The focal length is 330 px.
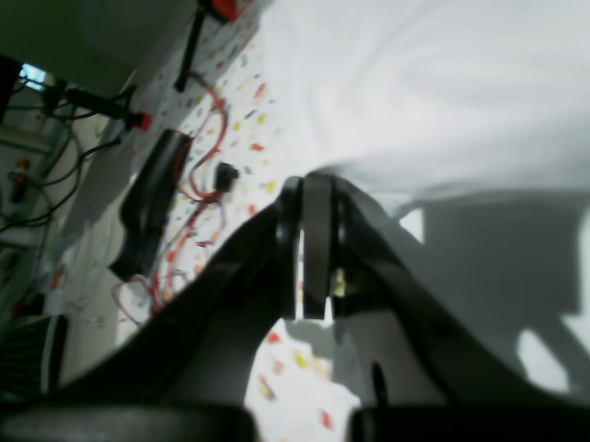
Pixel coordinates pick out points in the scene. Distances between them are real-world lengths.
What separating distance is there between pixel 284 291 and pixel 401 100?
0.142 m

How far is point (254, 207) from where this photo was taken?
0.270m

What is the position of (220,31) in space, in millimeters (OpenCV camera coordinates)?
(-86, -221, 396)

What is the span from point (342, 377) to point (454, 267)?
0.083m

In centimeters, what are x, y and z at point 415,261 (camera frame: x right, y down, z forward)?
(5.8, 1.9, 15.7)

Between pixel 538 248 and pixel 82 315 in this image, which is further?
pixel 82 315

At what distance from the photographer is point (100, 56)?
1.795ft

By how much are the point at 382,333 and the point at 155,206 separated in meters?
0.347

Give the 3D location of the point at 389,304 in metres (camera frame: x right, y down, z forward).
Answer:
(0.020, 0.017, 0.068)

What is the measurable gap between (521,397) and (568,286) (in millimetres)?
90

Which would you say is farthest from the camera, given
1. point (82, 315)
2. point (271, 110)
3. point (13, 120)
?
point (13, 120)

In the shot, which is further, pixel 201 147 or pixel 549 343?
pixel 201 147

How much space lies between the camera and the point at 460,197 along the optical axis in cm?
14.8

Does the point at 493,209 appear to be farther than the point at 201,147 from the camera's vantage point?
No

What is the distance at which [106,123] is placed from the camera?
0.674m

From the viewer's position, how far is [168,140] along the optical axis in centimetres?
38.3

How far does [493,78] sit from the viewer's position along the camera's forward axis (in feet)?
0.489

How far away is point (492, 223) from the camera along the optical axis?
0.135 m

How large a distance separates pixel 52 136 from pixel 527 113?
4.120 ft

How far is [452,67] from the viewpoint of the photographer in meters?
0.166

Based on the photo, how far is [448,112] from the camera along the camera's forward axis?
162 millimetres

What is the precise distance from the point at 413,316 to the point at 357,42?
0.213 metres

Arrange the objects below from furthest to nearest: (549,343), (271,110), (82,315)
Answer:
(82,315) > (271,110) > (549,343)
